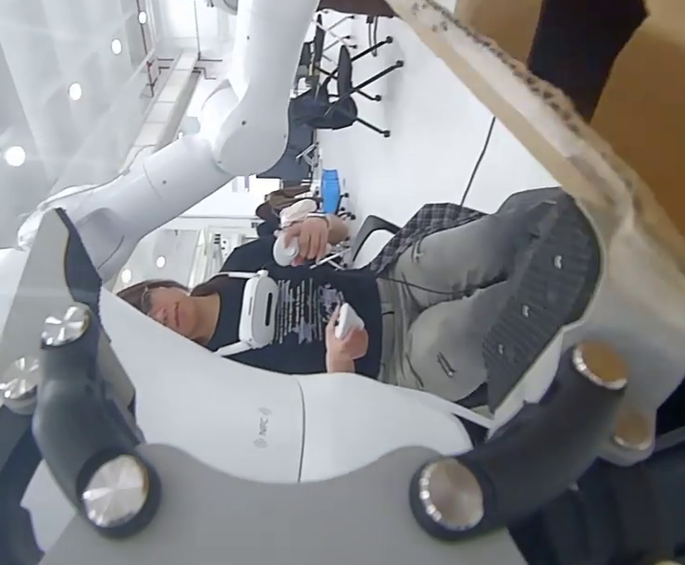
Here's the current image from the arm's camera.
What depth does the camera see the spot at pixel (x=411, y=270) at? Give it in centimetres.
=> 106.2 cm
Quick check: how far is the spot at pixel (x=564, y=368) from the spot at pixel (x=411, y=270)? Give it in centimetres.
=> 99.5 cm
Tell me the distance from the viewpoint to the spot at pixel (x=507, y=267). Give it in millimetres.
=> 945 mm
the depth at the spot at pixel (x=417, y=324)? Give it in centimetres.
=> 102.0 cm
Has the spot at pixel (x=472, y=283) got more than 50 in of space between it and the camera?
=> No
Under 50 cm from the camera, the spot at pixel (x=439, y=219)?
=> No
